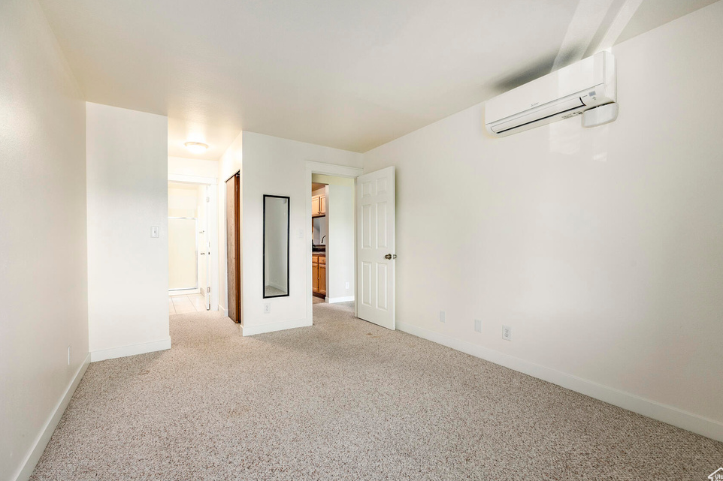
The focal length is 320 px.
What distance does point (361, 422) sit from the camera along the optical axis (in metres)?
1.97

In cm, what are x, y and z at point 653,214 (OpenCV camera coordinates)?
(185, -17, 207)

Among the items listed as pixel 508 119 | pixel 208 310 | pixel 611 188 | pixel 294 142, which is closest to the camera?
pixel 611 188

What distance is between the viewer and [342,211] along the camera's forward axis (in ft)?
20.0

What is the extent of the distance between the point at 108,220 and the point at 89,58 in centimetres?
143

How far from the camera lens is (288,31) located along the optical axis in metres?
2.01

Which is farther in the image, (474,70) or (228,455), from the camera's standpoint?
(474,70)

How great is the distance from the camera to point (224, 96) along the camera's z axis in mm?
2855

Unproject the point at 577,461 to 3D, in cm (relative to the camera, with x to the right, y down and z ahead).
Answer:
(110, 113, 163)

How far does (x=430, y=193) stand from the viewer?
365 cm

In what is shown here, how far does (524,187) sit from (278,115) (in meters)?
2.46

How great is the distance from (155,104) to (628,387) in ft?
14.6

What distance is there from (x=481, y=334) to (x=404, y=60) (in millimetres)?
2493

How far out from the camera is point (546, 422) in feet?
6.52

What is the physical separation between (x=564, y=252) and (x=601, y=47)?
1.44 metres

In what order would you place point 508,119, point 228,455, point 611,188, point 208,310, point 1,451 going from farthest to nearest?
1. point 208,310
2. point 508,119
3. point 611,188
4. point 228,455
5. point 1,451

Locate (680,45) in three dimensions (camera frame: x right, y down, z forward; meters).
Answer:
(1.91, -1.17, 1.96)

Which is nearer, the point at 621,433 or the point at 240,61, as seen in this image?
the point at 621,433

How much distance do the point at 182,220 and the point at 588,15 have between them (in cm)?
762

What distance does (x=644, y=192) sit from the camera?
6.90ft

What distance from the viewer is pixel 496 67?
2463 mm

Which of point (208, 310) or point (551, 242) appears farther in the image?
point (208, 310)

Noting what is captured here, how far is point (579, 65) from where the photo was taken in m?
2.19
